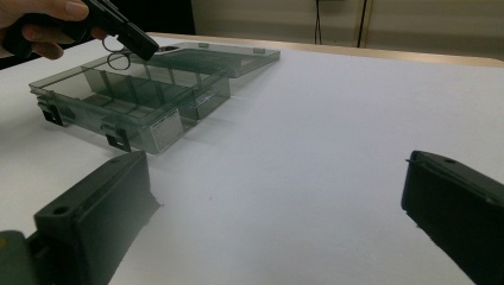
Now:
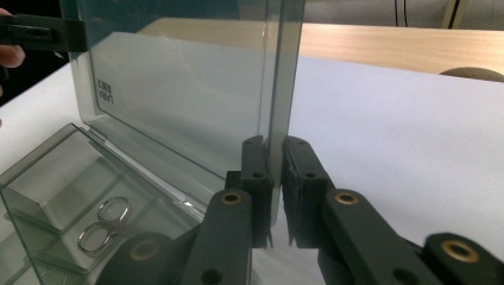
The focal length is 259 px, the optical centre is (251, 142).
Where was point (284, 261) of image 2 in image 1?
[240, 94]
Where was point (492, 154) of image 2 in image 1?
[320, 68]
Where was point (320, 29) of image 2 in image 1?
[259, 41]
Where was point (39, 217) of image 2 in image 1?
[102, 93]
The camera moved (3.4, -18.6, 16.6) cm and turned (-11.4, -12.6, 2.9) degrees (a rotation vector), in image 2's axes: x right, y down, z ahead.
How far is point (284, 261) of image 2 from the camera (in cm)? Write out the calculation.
Match in image 1: (240, 94)
Lens distortion: small
With the camera's turn undone = (240, 94) rotated by (11.4, 12.6, -2.9) degrees = (295, 36)
Parallax in y = 36 - 261 = -225 px
Pixels from centre = 36 - 142 = -106 px
Depth = (focal length * move down - pixels from centre * move ahead) / parallax = (259 * (-18.6) - (-106) * 16.6) / (-225) = (-4817.4 - (-1759.6)) / (-225) = -3057.8 / (-225) = 13.6 cm
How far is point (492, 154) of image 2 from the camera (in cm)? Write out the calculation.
Match in image 1: (320, 68)
Lens distortion: small
With the camera's turn undone = (320, 68) rotated by (11.4, 12.6, -2.9) degrees = (390, -8)
Parallax in y = -8 - 154 = -162 px
Pixels from centre = -8 - 142 = -150 px
Depth = (focal length * move down - pixels from centre * move ahead) / parallax = (259 * (-18.6) - (-150) * 16.6) / (-162) = (-4817.4 - (-2490)) / (-162) = -2327.4 / (-162) = 14.4 cm
